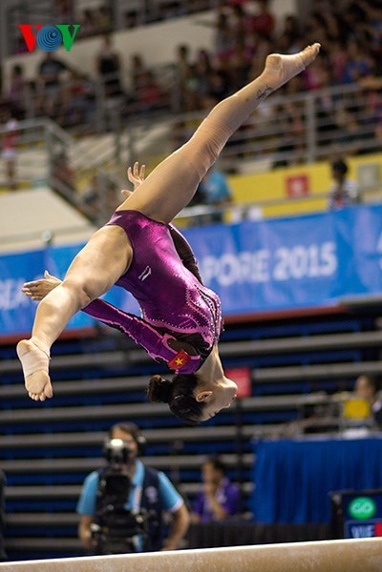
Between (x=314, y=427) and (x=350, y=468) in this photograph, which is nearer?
(x=350, y=468)

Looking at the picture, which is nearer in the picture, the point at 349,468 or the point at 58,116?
the point at 349,468

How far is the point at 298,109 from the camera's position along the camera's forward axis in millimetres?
20483

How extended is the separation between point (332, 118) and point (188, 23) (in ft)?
18.1

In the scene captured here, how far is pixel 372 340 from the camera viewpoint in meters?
18.5

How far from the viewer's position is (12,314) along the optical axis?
1884 cm

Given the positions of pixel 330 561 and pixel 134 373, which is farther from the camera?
pixel 134 373

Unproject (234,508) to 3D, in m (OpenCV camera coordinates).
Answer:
(0.35, 1.79, 15.77)

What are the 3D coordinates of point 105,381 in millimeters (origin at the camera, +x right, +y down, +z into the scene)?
(-929, 1044, 21381)

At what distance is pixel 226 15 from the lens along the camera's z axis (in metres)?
23.8

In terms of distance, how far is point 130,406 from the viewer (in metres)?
20.9

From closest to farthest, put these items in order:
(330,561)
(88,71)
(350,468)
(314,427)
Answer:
(330,561), (350,468), (314,427), (88,71)

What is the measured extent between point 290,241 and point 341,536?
5757 mm

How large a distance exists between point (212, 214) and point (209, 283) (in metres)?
0.93

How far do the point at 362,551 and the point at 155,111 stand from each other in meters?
17.5

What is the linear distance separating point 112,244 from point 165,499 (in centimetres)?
542

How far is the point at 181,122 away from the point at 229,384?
1504 cm

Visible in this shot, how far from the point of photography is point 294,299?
16.5 meters

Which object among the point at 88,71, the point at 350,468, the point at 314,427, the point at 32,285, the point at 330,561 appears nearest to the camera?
the point at 330,561

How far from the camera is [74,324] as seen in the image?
18396 millimetres

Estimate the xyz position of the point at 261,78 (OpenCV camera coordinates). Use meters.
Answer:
(0.27, -0.81, 7.63)

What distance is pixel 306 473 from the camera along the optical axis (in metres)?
15.0

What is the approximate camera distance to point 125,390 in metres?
21.1
